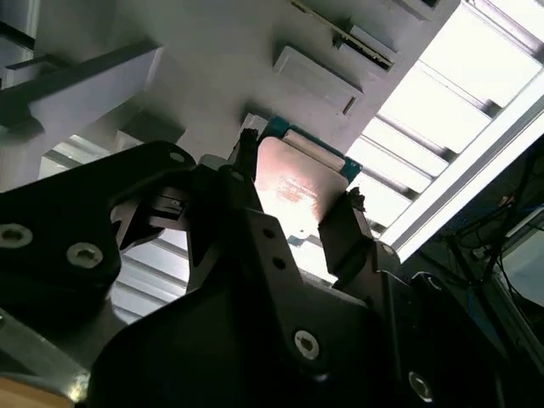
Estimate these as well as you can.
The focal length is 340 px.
Along the viewing direction, how far away is point 36,219? In m, please. About 0.066 m
Which sits in front relative to the camera, point 158,110 or point 504,376? Point 504,376
whats closer to the camera point 150,148 or point 99,14 Point 150,148
